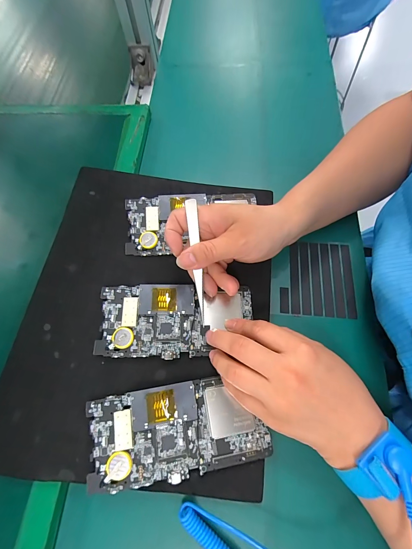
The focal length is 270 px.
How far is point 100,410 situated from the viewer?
0.773 feet

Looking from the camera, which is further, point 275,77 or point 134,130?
point 275,77

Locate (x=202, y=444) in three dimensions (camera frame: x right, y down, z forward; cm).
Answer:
(-0.3, 14.9, 23.3)

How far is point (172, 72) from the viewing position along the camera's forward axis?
466mm

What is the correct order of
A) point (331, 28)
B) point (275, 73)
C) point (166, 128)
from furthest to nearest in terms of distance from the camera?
point (331, 28) > point (166, 128) > point (275, 73)

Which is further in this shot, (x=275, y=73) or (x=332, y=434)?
(x=275, y=73)

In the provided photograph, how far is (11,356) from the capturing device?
0.808 feet

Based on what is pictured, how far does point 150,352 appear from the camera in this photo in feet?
0.849

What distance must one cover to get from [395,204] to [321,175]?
7.8cm

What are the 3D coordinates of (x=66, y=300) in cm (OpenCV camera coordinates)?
(-14.7, 2.8, 28.0)

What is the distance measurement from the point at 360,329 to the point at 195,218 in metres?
0.212

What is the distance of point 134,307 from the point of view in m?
0.270

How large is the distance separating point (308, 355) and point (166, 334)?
0.440ft

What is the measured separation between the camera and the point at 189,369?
10.13 inches

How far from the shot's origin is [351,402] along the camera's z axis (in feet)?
0.654

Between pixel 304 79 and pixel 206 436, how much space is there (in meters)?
0.538

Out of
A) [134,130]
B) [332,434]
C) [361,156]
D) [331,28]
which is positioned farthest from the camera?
[331,28]

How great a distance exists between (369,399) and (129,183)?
33.8cm

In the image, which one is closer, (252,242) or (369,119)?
(252,242)

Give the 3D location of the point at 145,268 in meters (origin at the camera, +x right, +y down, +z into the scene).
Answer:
(-0.068, -0.007, 0.301)

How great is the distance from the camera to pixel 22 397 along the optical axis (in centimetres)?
23.9

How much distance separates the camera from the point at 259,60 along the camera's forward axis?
0.435m

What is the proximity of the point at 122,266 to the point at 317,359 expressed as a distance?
0.710 feet
